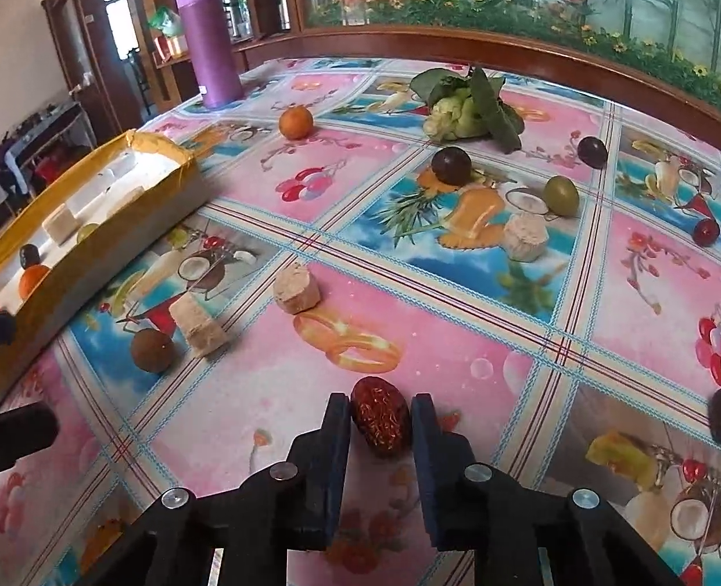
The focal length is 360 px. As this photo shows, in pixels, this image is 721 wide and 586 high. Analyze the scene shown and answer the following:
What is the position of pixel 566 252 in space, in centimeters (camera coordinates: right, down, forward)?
(11.7, -2.5, 17.9)

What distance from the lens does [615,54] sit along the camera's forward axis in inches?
26.13

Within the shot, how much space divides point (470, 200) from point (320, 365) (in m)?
0.143

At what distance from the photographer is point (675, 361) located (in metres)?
0.124

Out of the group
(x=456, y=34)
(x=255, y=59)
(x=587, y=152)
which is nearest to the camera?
(x=587, y=152)

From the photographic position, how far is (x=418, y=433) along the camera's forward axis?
0.097 m

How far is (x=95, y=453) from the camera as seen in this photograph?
12.7cm

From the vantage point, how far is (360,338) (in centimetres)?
15.7

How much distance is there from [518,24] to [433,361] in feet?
3.871

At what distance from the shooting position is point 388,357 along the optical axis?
149 millimetres

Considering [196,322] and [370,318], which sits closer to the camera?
[196,322]

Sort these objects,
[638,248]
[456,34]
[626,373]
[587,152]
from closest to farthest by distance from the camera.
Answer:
[626,373] < [638,248] < [587,152] < [456,34]

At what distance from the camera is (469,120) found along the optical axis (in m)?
0.254

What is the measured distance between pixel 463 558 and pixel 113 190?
0.415 m

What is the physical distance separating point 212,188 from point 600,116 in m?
0.373

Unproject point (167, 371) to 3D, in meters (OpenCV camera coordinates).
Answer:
(-0.096, 0.037, 0.156)

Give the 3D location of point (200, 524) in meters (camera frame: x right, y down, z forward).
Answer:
(-0.036, 0.050, 0.061)

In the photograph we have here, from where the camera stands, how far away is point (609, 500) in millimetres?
93

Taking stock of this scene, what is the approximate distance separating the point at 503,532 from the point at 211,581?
109mm

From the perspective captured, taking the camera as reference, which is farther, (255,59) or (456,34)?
(255,59)

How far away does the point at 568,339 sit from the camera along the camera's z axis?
0.143 m

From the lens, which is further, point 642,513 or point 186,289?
point 186,289

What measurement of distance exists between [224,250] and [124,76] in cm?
409.9
